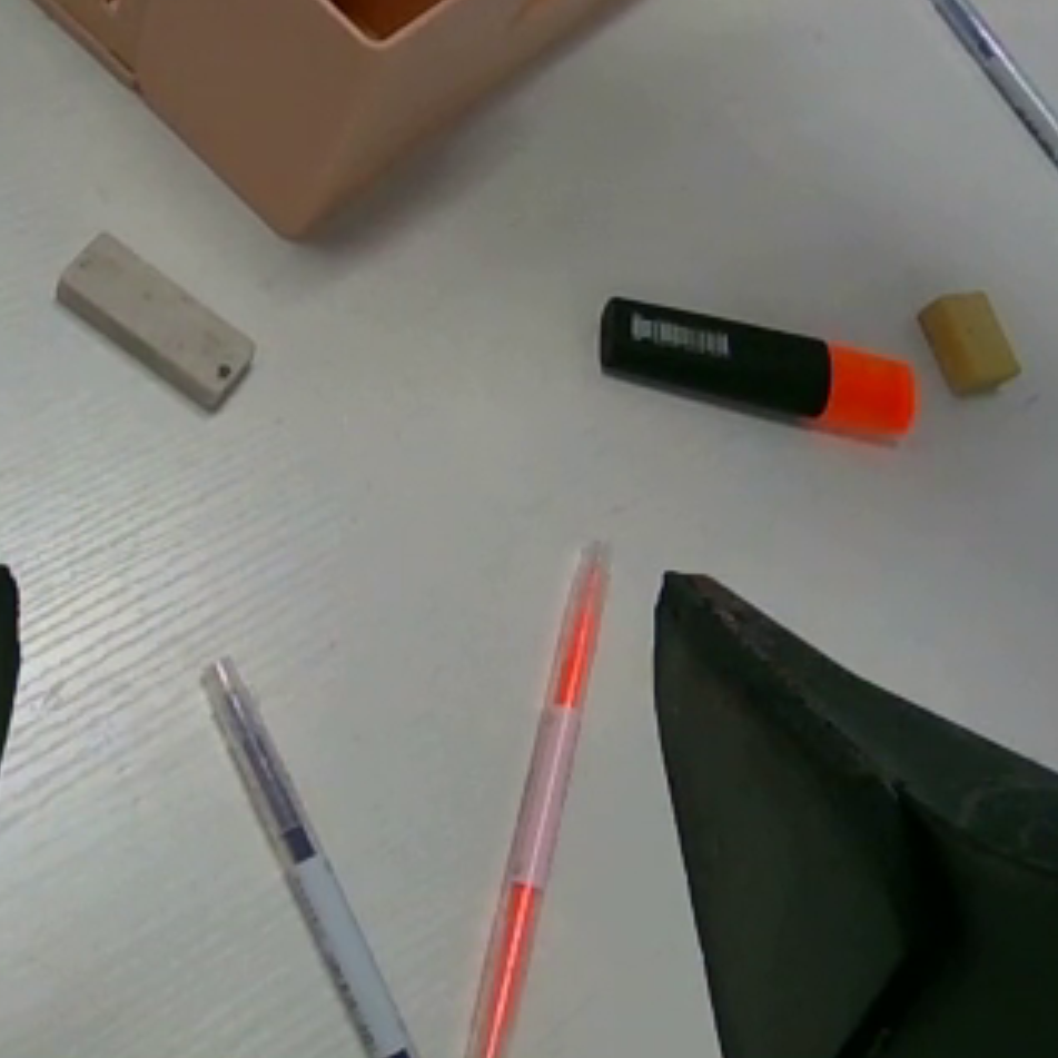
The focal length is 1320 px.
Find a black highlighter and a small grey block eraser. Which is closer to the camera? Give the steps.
Black highlighter: at (752, 365), depth ≈ 40.5 cm
Small grey block eraser: at (155, 318), depth ≈ 35.7 cm
Comparison: 35.7 < 40.5
Answer: small grey block eraser
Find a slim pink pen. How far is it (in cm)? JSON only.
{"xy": [535, 826], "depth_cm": 33.8}
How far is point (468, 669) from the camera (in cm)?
35.5
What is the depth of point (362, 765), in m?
0.335
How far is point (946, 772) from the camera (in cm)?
8.7
